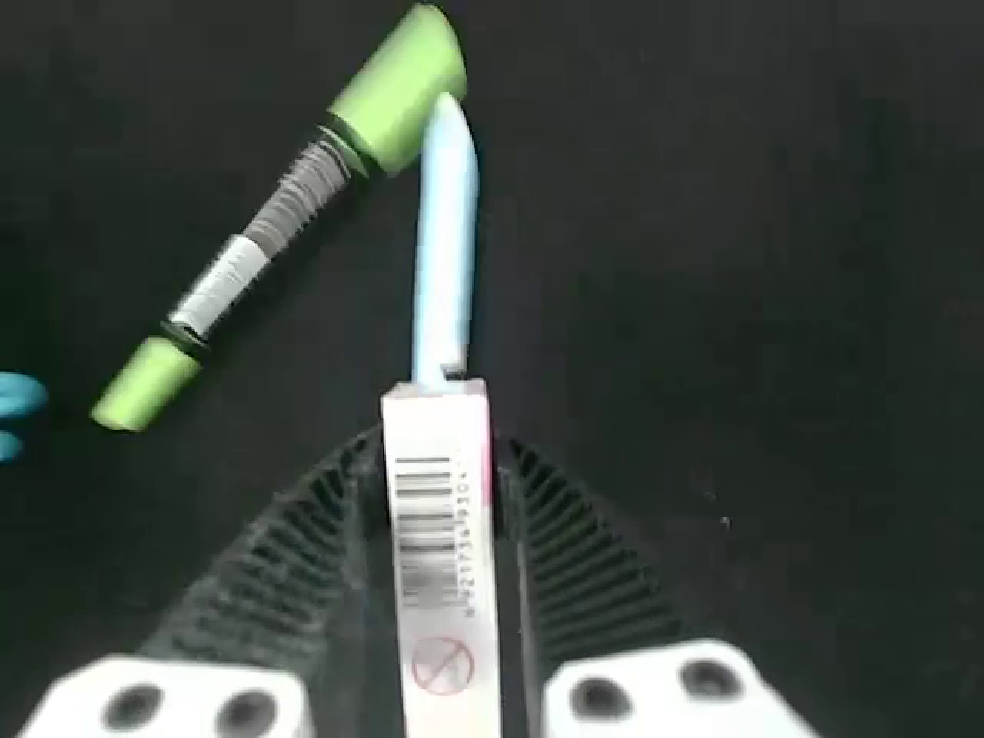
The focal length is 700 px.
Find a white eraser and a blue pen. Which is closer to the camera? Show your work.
White eraser: at (438, 538), depth ≈ 12.5 cm
Blue pen: at (446, 231), depth ≈ 19.5 cm
Compare the depths: 12.5 < 19.5
Answer: white eraser
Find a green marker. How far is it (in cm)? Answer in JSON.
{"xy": [285, 231], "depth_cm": 19.8}
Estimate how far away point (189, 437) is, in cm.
19.4
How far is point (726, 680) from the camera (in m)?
0.078
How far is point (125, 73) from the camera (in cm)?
20.4
